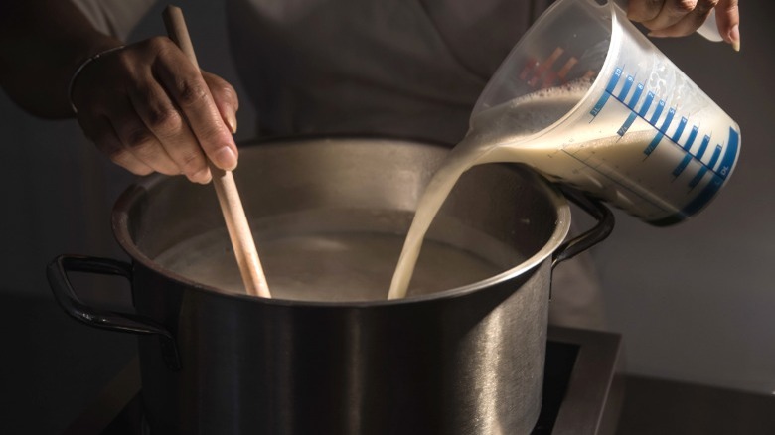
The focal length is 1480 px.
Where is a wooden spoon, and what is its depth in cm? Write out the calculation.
Pixel: (224, 181)
Endpoints: (170, 6), (261, 296)
Span in pixels = sqrt((261 - 170)^2 + (296 - 6)^2) = 304 px
True span ≈ 21.0 cm
Distance from the camera = focal length * true span / span in pixels = 1480 * 21.0 / 304 = 102.2 cm
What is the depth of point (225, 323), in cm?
89.4
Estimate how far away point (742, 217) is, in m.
1.511
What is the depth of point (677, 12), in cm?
102.6
